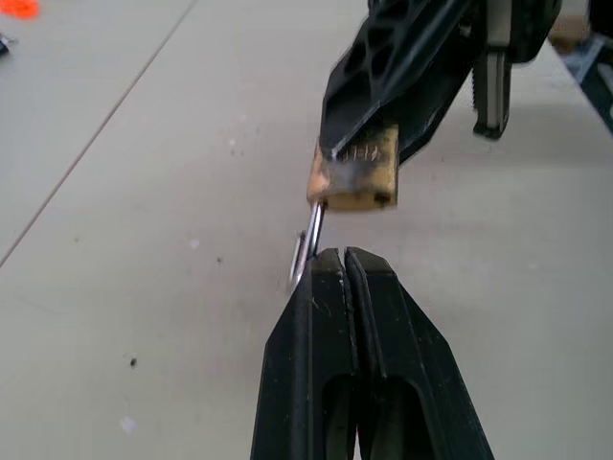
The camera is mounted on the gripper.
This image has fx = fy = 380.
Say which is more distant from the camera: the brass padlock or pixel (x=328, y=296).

the brass padlock

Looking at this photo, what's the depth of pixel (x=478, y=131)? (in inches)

5.9 inches

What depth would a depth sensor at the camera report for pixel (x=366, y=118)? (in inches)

3.8 inches

